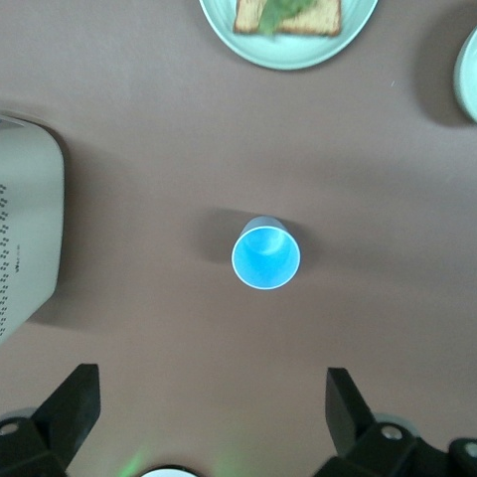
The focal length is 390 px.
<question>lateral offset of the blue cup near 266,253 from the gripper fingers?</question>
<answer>right 4.9 centimeters</answer>
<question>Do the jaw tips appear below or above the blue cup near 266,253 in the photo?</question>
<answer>below</answer>
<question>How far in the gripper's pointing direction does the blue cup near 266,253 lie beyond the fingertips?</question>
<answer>about 35.8 centimeters</answer>
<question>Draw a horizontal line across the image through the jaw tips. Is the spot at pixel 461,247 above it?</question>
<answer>yes</answer>
